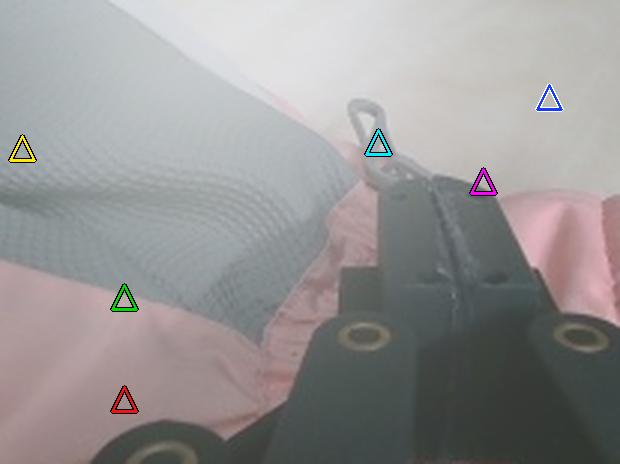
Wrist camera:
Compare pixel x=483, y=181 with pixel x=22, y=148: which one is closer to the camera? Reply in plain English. Checking pixel x=483, y=181 against pixel x=22, y=148, the one with less depth is pixel x=22, y=148.
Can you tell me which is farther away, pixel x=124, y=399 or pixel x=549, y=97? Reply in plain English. Of pixel x=124, y=399 and pixel x=549, y=97, the one sitting further away is pixel x=549, y=97.
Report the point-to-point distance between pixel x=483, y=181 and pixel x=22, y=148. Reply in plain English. The distance from pixel x=483, y=181 to pixel x=22, y=148 is 10.1 cm.
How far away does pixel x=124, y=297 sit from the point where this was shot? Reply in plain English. From where the picture was taken, pixel x=124, y=297 is about 12.2 cm away.
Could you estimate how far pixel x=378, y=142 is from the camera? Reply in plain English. The z-distance from the camera to pixel x=378, y=142 is 15.3 cm.
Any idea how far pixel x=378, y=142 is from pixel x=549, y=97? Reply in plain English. Pixel x=378, y=142 and pixel x=549, y=97 are 5.1 cm apart.
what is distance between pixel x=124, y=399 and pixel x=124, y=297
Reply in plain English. The straight-line distance between pixel x=124, y=399 and pixel x=124, y=297 is 1.8 cm.
